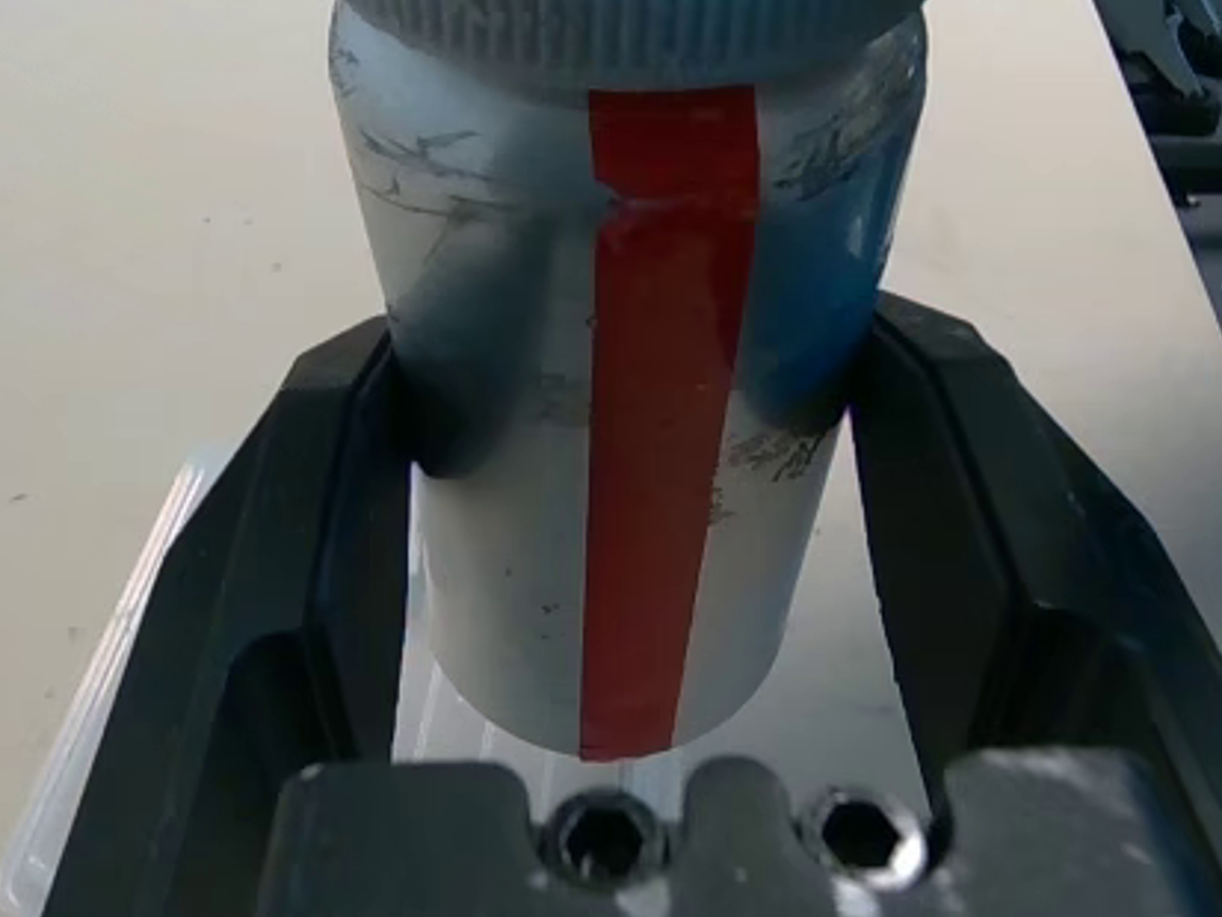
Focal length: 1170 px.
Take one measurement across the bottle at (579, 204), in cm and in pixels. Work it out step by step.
True size ≈ 4.6 cm
Edges: (350, 154), (879, 270)
Size in pixels = √((879 − 350)² + (270 − 154)²) = 542 px
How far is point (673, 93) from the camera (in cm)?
7.9
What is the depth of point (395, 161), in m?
0.091
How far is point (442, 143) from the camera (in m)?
0.086
